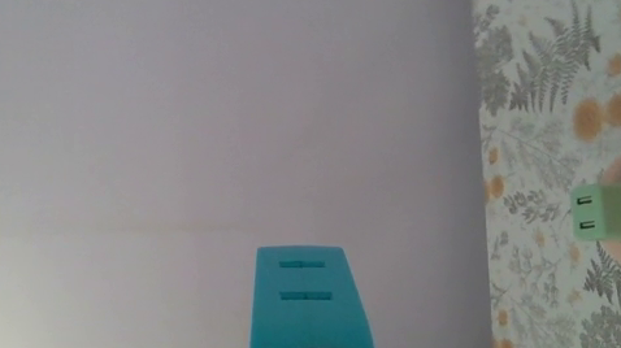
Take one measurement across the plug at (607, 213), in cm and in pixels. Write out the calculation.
Real span ≈ 3.9 cm
Endpoints: (606, 185), (608, 239)
Span in pixels = √((608 − 606)² + (239 − 185)²) = 54 px
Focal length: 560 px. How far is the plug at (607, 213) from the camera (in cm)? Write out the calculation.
Distance from the camera = focal length × real span / span in pixels = 560 × 3.9 / 54 = 40.4 cm
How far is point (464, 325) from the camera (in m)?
0.783
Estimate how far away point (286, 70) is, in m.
0.754
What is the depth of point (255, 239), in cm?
74.7
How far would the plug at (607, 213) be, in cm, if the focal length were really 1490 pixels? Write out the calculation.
Distance from the camera = focal length × real span / span in pixels = 1490 × 3.9 / 54 = 107.6 cm
